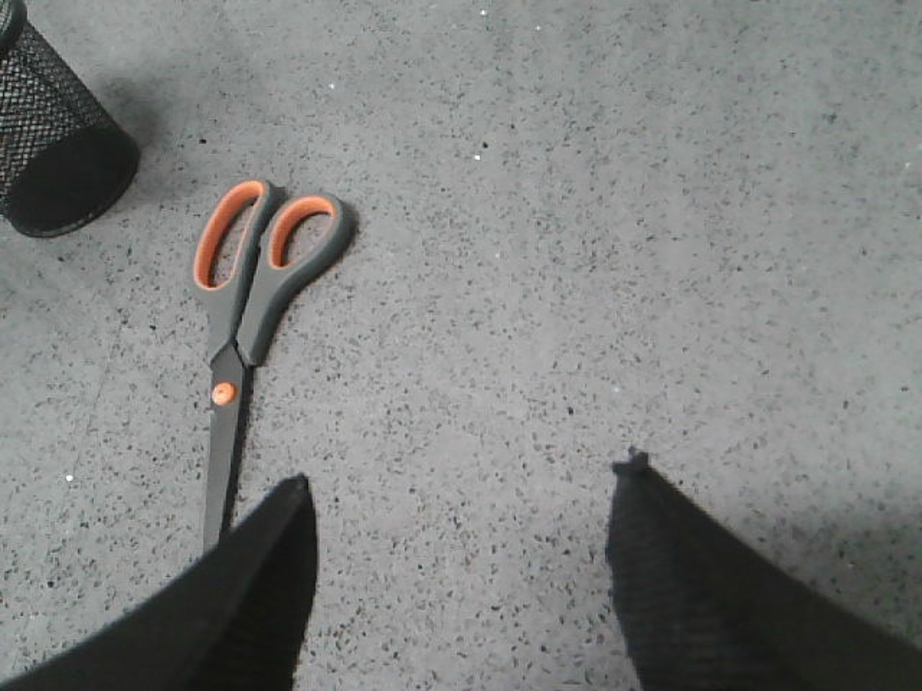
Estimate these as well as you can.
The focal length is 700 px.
Q1. Please tell me the depth of the scissors as seen from the camera. Round it.
A1. It's 33 centimeters away.

Q2. Give the lateral move that would center the gripper on the scissors. Round it.
A2. Maybe 10 centimeters to the left.

